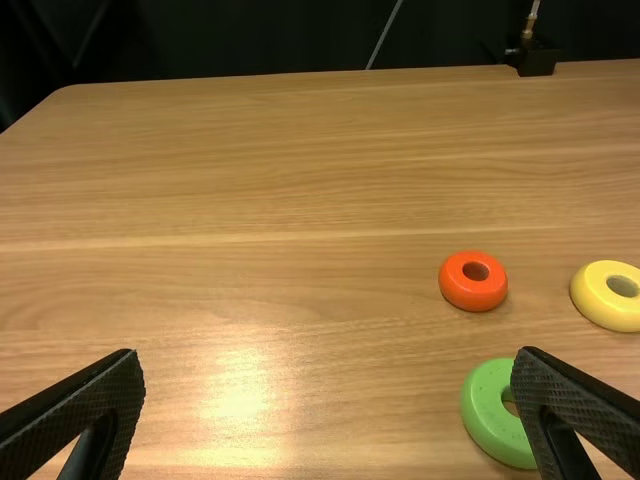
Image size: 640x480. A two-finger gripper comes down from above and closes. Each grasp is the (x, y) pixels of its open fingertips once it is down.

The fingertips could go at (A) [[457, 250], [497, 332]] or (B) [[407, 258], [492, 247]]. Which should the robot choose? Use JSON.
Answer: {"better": "A", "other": "misses"}

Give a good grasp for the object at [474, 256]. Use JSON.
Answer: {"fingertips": [[422, 272], [521, 305]]}

